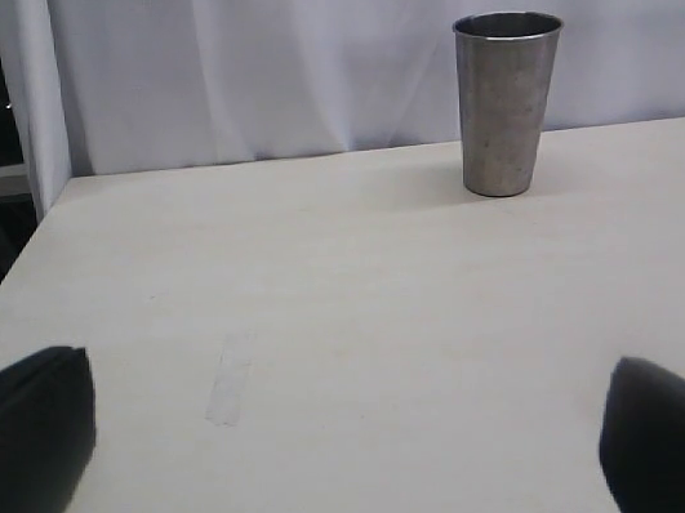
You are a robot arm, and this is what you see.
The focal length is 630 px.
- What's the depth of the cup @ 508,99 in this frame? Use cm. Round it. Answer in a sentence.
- The distance between the lens and the cup @ 508,99 is 51 cm.
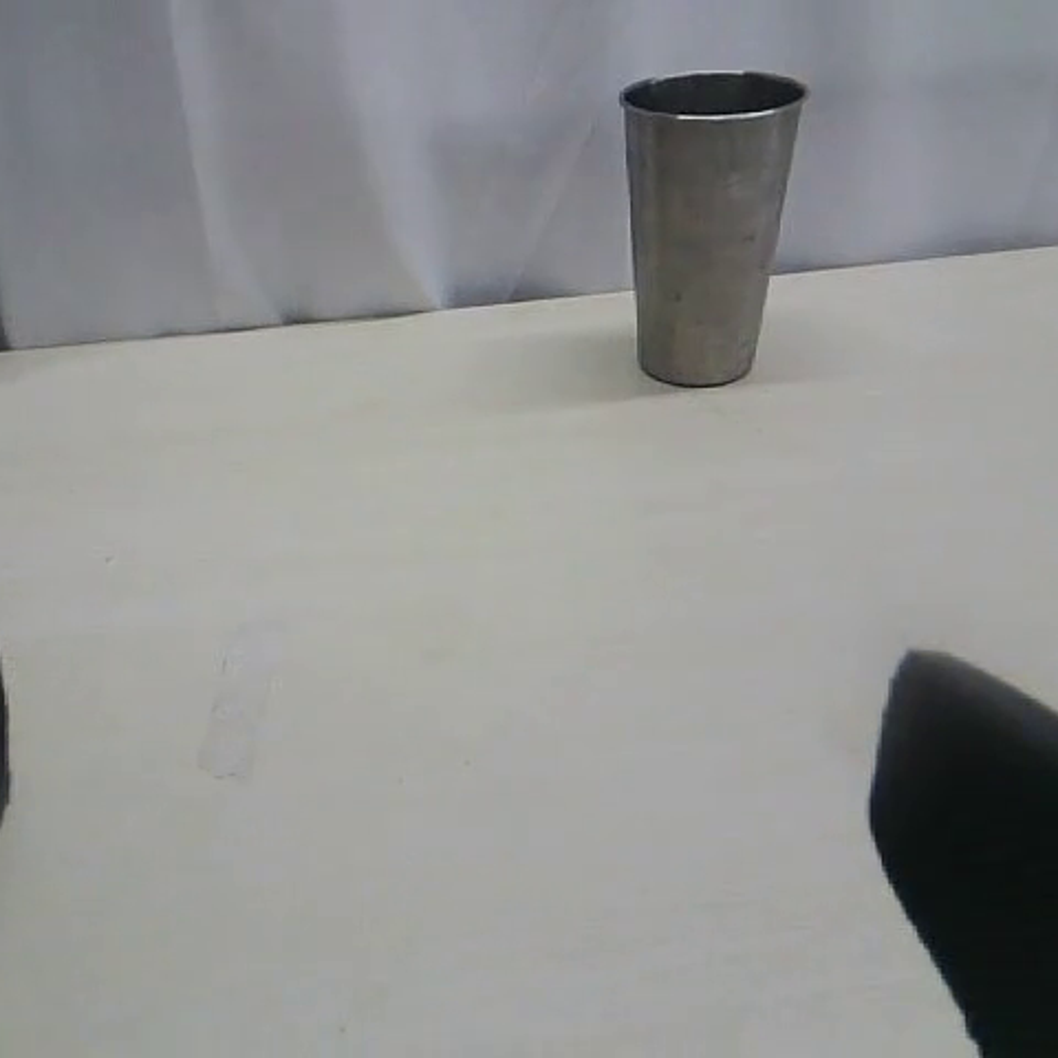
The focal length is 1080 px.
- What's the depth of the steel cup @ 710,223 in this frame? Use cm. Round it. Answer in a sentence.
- The distance between the lens and the steel cup @ 710,223 is 51 cm.
